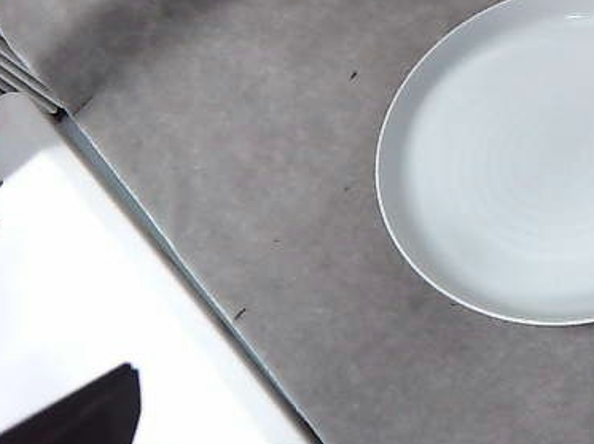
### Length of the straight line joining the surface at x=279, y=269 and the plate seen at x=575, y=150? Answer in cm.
17.2

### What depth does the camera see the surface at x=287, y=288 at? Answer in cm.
39.9

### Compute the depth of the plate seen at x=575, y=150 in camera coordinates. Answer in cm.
34.8

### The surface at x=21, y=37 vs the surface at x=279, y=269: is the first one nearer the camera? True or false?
false

